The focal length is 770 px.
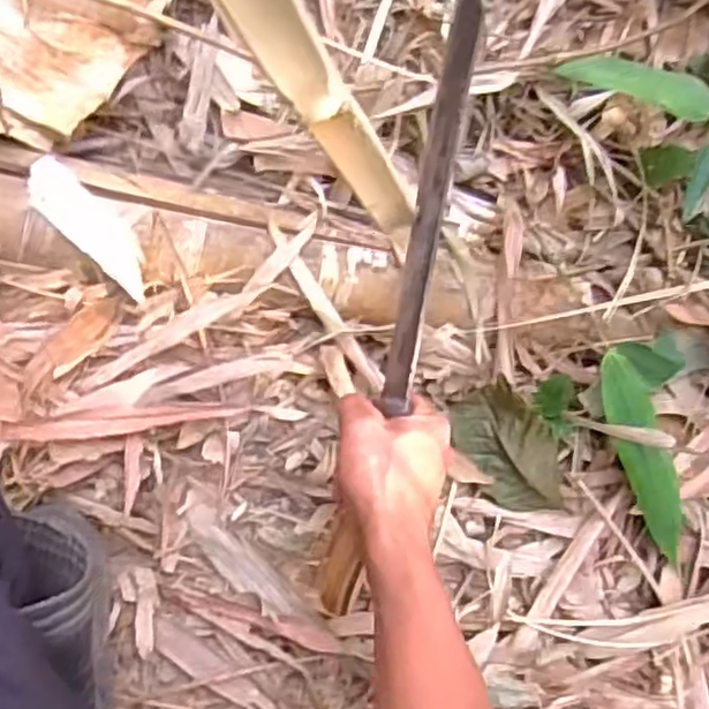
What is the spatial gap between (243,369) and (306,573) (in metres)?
0.174

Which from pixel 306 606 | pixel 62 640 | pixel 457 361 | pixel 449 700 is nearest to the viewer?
pixel 62 640

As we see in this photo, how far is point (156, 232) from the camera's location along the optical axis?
0.595 m

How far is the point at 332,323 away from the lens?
24.66 inches

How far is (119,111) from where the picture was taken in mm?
662

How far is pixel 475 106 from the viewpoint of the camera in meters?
0.710

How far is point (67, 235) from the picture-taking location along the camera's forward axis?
57.8 cm

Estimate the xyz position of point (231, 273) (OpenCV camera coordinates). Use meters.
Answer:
(-0.096, -0.063, 0.603)

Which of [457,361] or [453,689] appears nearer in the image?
[453,689]

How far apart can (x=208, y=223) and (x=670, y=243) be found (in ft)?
1.329

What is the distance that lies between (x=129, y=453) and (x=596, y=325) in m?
0.394

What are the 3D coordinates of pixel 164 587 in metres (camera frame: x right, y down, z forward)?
(-0.148, 0.182, 0.598)

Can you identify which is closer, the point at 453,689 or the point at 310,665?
the point at 453,689

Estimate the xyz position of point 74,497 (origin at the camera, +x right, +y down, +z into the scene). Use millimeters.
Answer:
(-215, 110, 592)

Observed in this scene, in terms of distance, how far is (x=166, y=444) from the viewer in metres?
0.596

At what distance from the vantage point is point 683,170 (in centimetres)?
67.8

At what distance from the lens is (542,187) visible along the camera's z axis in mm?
694

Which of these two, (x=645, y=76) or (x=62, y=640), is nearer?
(x=62, y=640)

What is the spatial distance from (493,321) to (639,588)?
27.8 cm

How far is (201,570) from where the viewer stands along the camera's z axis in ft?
1.995

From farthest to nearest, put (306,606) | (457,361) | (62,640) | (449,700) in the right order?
(457,361) > (306,606) > (449,700) > (62,640)

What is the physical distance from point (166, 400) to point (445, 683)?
0.309 meters

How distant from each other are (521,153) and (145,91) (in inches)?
13.35
